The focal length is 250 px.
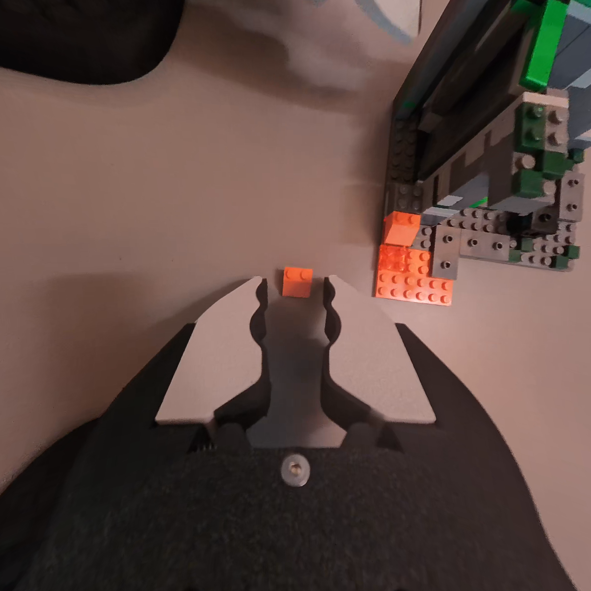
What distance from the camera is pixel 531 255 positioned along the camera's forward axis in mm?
160

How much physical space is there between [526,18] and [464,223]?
3.50 inches

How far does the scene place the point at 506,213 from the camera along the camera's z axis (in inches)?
6.24

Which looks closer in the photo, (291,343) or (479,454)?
(479,454)

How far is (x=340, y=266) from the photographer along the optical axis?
0.153 m

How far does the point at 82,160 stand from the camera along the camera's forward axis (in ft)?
0.467

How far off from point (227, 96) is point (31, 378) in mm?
196

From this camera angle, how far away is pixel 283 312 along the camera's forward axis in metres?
0.148

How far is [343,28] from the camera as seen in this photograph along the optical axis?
0.160m

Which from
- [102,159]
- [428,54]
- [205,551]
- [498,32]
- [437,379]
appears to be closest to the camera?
[205,551]

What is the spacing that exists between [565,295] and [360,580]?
0.215 metres

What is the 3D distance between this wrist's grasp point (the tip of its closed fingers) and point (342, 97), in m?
0.122

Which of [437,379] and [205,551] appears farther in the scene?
[437,379]

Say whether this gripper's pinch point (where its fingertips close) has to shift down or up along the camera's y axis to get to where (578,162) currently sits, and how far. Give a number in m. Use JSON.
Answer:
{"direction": "up", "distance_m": 0.077}

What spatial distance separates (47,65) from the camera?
13.5 centimetres

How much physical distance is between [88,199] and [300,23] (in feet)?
0.557

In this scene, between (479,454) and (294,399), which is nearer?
(479,454)

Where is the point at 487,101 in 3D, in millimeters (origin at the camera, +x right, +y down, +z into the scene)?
(79, -80, 102)

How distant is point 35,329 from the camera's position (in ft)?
0.445

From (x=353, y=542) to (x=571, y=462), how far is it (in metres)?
0.215

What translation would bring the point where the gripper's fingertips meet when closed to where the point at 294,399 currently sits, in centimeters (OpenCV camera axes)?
(-0.1, 7.0, 0.2)

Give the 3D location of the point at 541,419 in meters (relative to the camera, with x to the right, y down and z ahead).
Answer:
(0.157, 0.079, 0.158)

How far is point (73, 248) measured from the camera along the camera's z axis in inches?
5.49

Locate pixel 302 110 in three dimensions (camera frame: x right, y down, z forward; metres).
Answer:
(0.004, -0.116, 0.155)

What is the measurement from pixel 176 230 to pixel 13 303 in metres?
0.095

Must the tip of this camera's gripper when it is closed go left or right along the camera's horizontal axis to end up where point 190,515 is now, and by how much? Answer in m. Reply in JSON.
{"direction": "left", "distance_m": 0.018}

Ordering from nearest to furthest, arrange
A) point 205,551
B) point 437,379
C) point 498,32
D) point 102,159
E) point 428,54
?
point 205,551
point 437,379
point 498,32
point 428,54
point 102,159
